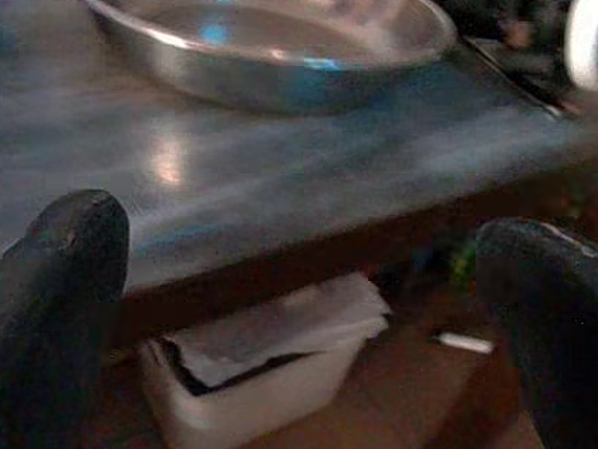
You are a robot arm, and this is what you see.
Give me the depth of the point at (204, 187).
16.0 centimeters.
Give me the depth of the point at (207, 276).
15.2 centimeters.
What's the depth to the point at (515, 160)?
21.7 centimeters.
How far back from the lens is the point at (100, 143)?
16.7 centimeters.
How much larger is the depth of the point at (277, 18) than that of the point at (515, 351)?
17.0 centimeters.
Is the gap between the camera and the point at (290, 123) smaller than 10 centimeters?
No.
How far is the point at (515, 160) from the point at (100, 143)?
15.6 centimeters.
